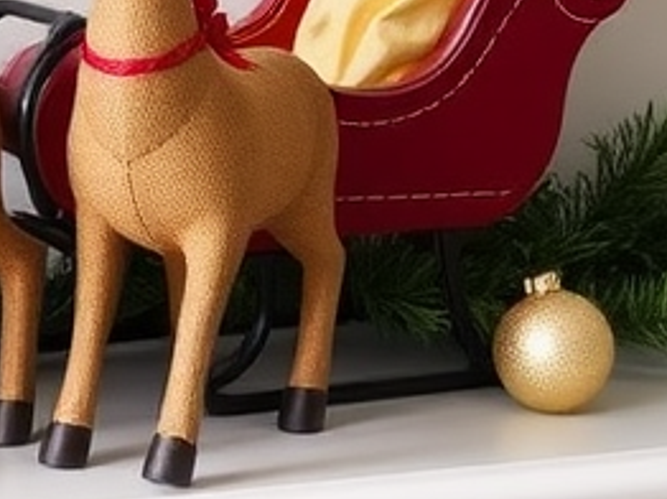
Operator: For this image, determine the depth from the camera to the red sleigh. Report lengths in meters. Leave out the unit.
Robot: 1.4
